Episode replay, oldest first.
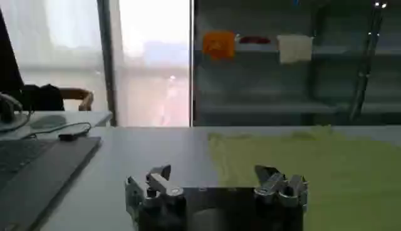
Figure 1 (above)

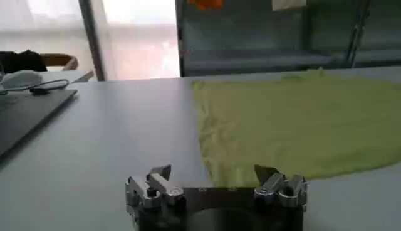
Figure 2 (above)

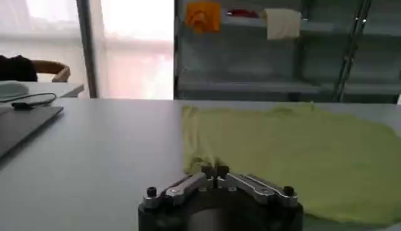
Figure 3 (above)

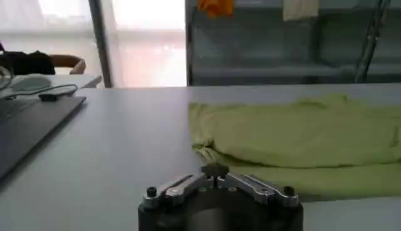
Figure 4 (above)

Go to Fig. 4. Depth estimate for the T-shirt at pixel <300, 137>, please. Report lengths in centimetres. 35.9
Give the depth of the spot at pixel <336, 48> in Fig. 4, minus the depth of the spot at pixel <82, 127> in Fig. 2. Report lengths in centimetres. 115.3
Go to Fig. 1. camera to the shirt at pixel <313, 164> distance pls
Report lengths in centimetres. 47.0
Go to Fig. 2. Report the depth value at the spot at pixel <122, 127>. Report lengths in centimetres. 36.9
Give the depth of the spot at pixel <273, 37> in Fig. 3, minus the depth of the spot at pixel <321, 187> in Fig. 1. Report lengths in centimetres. 76.8
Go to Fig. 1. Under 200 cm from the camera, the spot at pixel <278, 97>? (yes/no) Yes
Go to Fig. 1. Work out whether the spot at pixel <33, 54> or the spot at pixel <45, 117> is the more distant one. spot at pixel <33, 54>
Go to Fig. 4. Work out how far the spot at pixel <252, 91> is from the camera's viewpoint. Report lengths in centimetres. 62.2
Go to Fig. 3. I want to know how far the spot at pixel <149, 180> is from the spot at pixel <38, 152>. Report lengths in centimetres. 21.1
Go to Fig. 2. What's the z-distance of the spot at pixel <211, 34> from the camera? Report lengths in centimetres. 148.6
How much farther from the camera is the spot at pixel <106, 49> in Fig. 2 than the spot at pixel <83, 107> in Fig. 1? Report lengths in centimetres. 37.9
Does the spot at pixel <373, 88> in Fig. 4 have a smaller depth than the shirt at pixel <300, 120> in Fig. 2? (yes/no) No
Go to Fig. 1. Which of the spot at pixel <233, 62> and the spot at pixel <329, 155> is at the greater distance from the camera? spot at pixel <233, 62>
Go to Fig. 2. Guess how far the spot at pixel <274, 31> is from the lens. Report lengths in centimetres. 151.9
